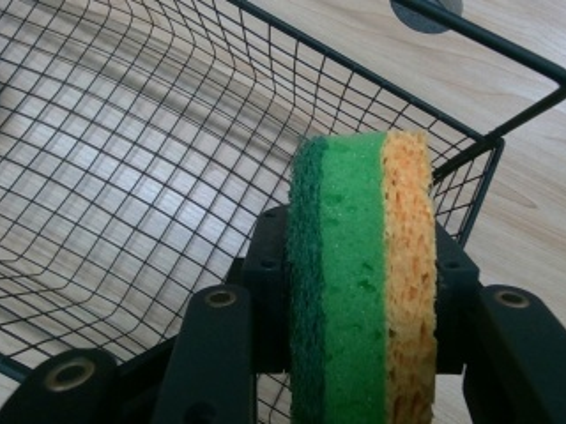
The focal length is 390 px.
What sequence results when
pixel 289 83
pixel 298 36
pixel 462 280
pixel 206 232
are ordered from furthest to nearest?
pixel 289 83
pixel 206 232
pixel 298 36
pixel 462 280

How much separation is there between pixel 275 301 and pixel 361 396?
2.4cm

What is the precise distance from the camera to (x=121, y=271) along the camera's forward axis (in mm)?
197

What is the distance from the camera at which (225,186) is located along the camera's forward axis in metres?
0.21

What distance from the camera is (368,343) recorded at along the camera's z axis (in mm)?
67

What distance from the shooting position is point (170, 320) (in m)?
0.19

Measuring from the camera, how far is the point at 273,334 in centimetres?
8.0

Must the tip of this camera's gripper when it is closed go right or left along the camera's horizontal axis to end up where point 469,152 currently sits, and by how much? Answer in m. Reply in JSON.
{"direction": "right", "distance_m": 0.061}

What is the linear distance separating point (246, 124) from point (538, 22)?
210 mm

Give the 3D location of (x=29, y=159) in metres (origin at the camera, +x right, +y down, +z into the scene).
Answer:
(-0.132, -0.027, 0.208)

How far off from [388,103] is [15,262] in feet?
0.71

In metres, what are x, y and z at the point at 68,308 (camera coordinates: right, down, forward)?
(-0.103, 0.047, 0.192)

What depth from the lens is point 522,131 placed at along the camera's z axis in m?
0.23

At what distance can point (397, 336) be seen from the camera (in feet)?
0.22

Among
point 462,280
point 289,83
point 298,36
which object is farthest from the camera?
point 289,83

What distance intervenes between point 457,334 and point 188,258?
149 mm

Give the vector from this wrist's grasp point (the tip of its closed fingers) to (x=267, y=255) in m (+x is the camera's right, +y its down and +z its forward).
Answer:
(-0.020, 0.001, -0.028)

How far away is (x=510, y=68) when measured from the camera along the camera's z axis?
9.28 inches

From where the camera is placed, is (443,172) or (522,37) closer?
(443,172)

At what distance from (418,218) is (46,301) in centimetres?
18.9

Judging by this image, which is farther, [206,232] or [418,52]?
[418,52]

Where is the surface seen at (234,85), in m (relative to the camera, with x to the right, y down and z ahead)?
(-0.027, -0.073, 0.222)

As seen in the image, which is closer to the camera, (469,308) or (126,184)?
(469,308)

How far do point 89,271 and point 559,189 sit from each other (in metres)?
0.27

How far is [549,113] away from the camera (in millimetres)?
230

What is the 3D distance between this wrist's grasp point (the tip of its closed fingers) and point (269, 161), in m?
0.11

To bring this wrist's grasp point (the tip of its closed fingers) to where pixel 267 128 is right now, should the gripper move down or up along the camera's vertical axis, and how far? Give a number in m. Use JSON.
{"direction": "up", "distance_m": 0.056}
